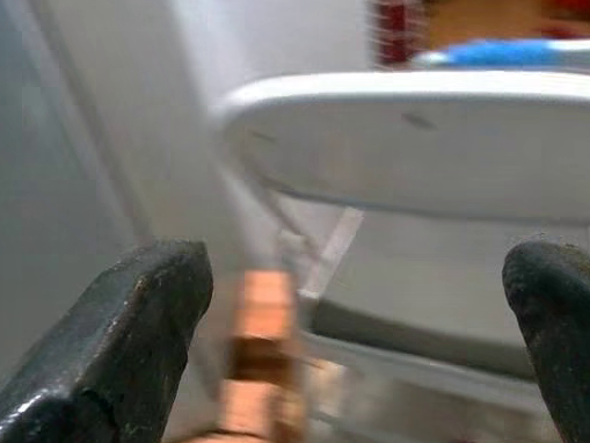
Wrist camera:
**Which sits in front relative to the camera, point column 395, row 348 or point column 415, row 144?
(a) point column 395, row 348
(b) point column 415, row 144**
(b) point column 415, row 144

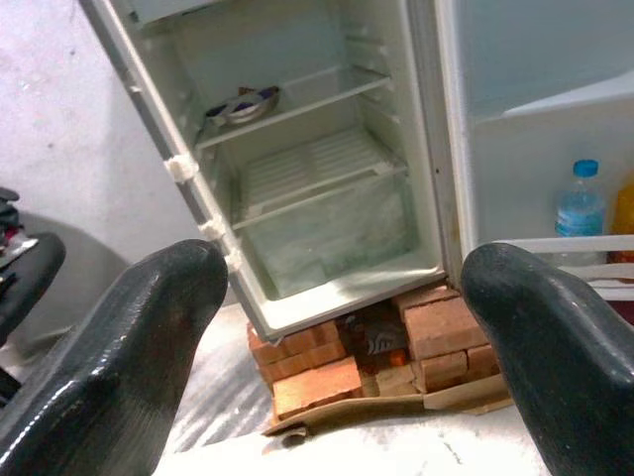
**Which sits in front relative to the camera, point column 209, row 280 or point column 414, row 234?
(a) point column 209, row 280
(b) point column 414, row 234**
(a) point column 209, row 280

